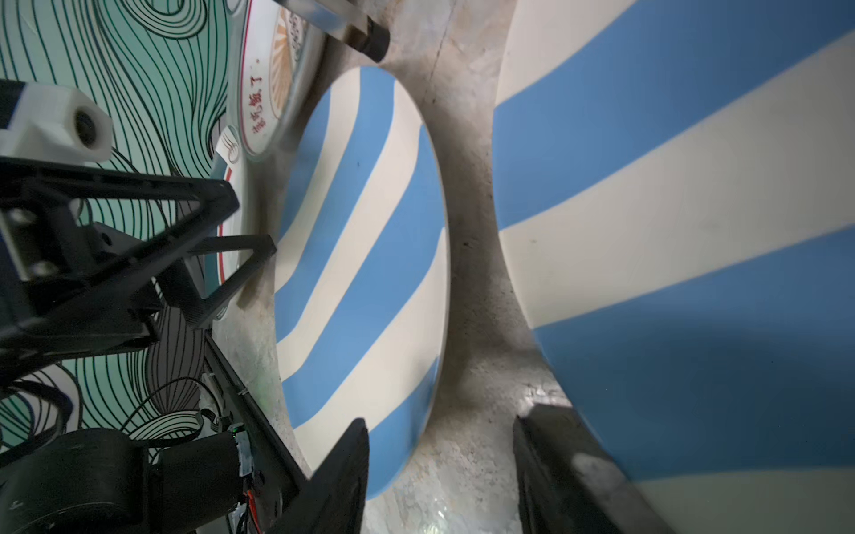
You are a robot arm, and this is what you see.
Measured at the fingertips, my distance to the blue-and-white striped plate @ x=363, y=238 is 8.9 centimeters.
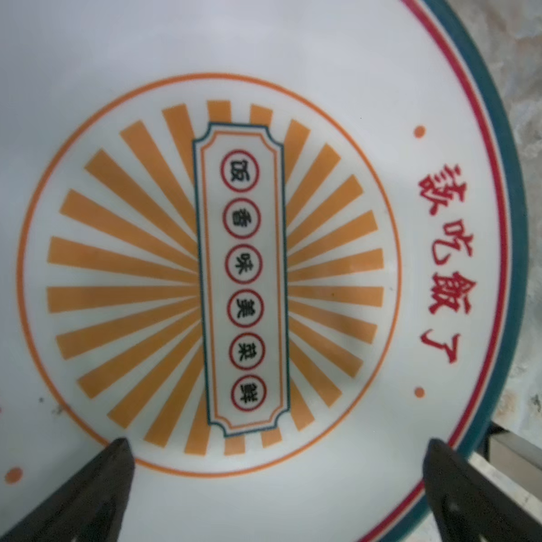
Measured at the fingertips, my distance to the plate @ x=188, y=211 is 7.6 centimeters.
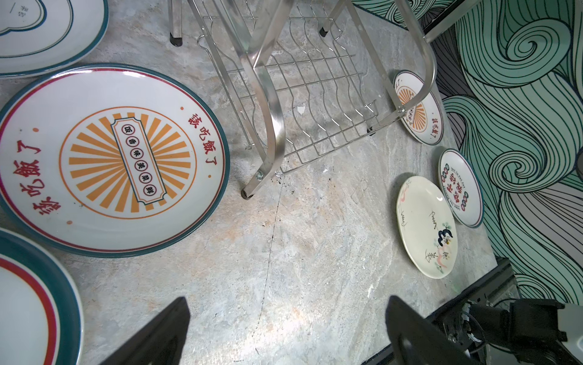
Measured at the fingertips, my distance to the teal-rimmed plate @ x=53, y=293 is 21.9 centimeters.
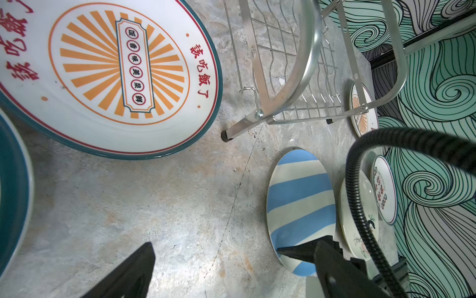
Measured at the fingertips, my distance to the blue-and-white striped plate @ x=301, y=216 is 25.1 centimeters.
